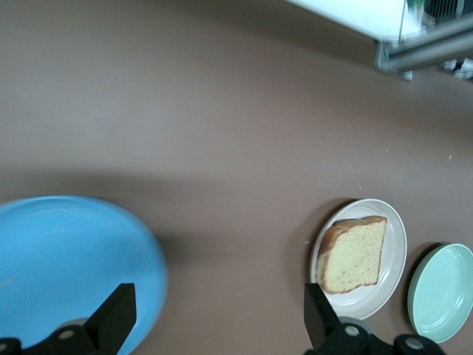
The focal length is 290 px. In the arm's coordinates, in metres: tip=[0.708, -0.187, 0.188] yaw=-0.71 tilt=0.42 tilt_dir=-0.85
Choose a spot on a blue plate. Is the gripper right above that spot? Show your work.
Blue plate: pixel (67, 259)
Spot straight below the gripper: (164, 212)
Gap right in the picture ≈ -0.104 m
Gap up in the picture ≈ -0.037 m
Picture right, in the arm's axes = (cos(yaw), sin(yaw)) = (cos(-0.71), sin(-0.71)) = (0.758, -0.652)
Picture up, in the arm's axes = (-sin(yaw), cos(yaw)) = (0.652, 0.758)
Move = gap right × picture right + gap up × picture up = -0.104 × (0.758, -0.652) + (-0.037) × (0.652, 0.758) = (-0.103, 0.040) m
Target = tip + move = (0.708, -0.187) + (-0.103, 0.040) = (0.605, -0.147) m
Distance to move = √((-0.103)² + 0.040²) = 0.110 m
Lined up (within 0.02 m)? 0.110 ≥ 0.02, so no
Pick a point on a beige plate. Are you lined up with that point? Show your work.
Beige plate: pixel (397, 245)
Spot straight below the gripper: (164, 212)
Gap right in the picture ≈ 0.388 m
Gap up in the picture ≈ -0.102 m
Picture right, in the arm's axes = (cos(yaw), sin(yaw)) = (cos(-0.71), sin(-0.71)) = (0.758, -0.652)
Picture up, in the arm's axes = (-sin(yaw), cos(yaw)) = (0.652, 0.758)
Move = gap right × picture right + gap up × picture up = 0.388 × (0.758, -0.652) + (-0.102) × (0.652, 0.758) = (0.228, -0.330) m
Target = tip + move = (0.708, -0.187) + (0.228, -0.330) = (0.936, -0.517) m
Distance to move = √(0.228² + (-0.330)²) = 0.401 m
Lined up (within 0.02 m)? 0.401 ≥ 0.02, so no
